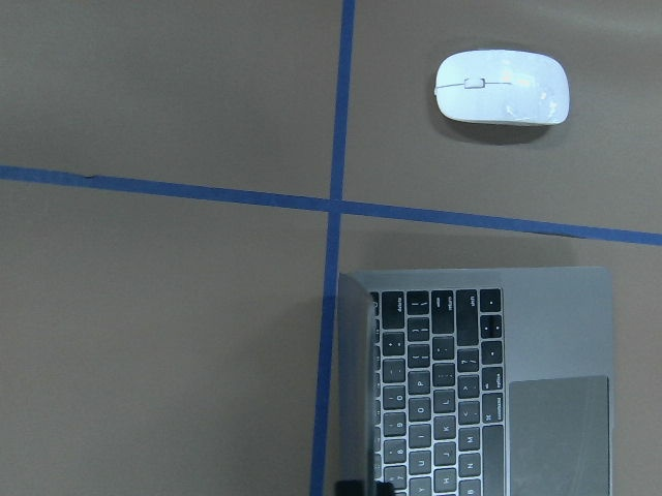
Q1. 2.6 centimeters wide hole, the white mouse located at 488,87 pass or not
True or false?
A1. False.

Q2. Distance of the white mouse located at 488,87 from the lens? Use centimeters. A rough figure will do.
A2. 37 centimeters or so.

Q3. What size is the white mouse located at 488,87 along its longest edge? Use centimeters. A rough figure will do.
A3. Best guess, 11 centimeters.

